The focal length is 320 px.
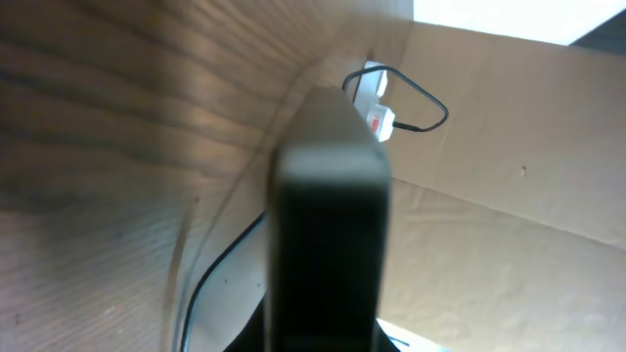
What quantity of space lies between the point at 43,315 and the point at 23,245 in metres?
0.03

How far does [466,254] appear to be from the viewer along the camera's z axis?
0.83 metres

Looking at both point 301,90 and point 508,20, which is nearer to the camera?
point 301,90

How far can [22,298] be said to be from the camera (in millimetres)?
99

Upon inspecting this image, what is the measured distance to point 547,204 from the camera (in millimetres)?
754

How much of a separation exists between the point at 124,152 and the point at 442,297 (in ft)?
3.01

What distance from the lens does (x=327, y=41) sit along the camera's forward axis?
0.929 ft

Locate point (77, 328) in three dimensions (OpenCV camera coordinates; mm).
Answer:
(-93, 59, 123)

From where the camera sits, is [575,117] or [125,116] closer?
[125,116]

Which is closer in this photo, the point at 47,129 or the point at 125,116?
the point at 47,129

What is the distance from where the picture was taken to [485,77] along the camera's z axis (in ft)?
2.53

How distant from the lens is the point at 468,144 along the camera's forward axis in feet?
2.63

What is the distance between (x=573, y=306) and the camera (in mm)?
755

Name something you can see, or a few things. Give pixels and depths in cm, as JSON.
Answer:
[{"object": "phone", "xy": [328, 216], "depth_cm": 4.8}]

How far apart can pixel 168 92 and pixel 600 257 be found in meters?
0.96

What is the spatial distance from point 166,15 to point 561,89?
2.872 feet

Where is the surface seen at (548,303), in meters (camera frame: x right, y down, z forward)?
(0.573, 0.313, 0.773)

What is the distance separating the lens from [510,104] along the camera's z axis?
0.76 metres
